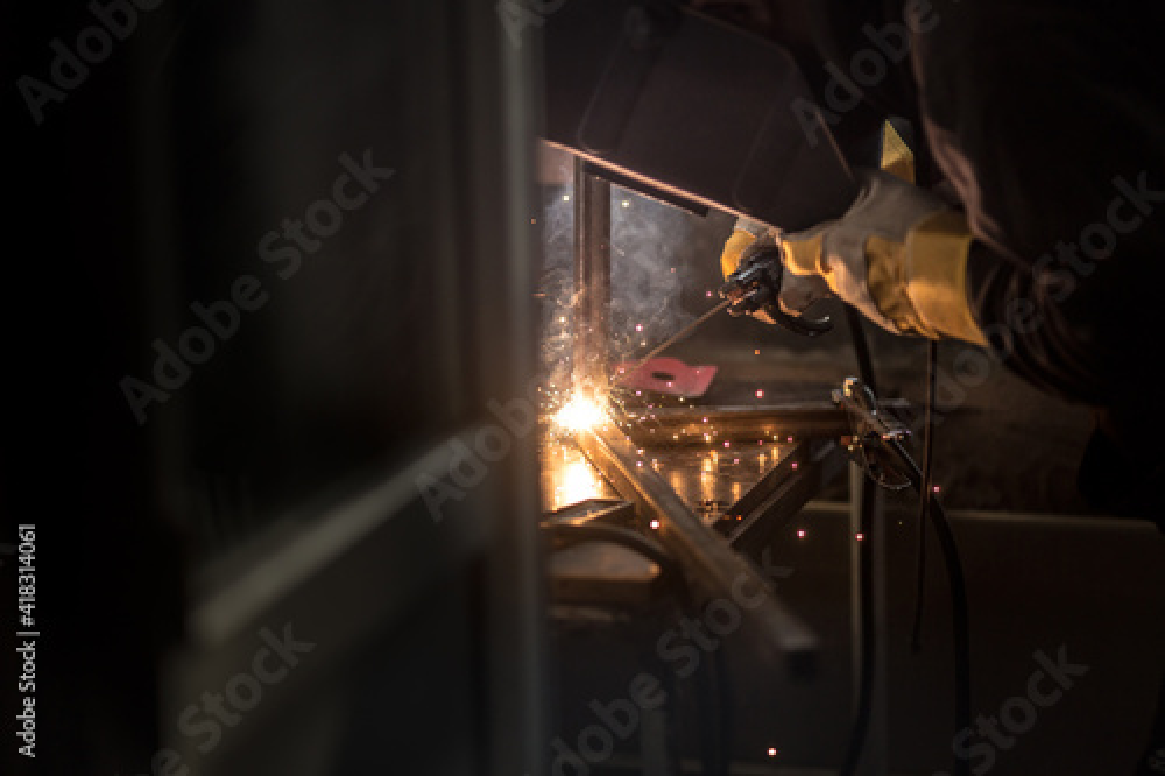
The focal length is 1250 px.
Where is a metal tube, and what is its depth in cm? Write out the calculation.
Location: (702, 548)
Opposite edges: (588, 432), (814, 672)
Span in pixels = sqrt((814 - 588)**2 + (672 - 432)**2) = 330 px
Real span ~ 30.7 cm
Distance from the camera = focal length * real span / span in pixels = 1250 * 30.7 / 330 = 116.3 cm
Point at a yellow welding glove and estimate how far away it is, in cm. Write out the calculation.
Location: (888, 262)
Opposite edges: (779, 236), (965, 280)
Span in pixels = sqrt((965 - 779)**2 + (280 - 236)**2) = 191 px
Real span ~ 20.5 cm
Distance from the camera = focal length * real span / span in pixels = 1250 * 20.5 / 191 = 134.2 cm
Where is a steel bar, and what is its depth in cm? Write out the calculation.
Location: (742, 422)
Opposite edges: (625, 427), (907, 411)
Span in pixels = sqrt((907 - 625)**2 + (427 - 411)**2) = 282 px
Real span ~ 40.2 cm
Distance from the camera = focal length * real span / span in pixels = 1250 * 40.2 / 282 = 178.2 cm
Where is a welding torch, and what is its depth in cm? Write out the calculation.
Location: (746, 301)
Opposite edges: (611, 381), (784, 278)
Span in pixels = sqrt((784 - 611)**2 + (381 - 278)**2) = 201 px
Real span ~ 26.3 cm
Distance from the camera = focal length * real span / span in pixels = 1250 * 26.3 / 201 = 163.6 cm
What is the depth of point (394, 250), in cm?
88.9
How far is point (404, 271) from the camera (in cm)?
88.8
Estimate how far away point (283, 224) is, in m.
0.910
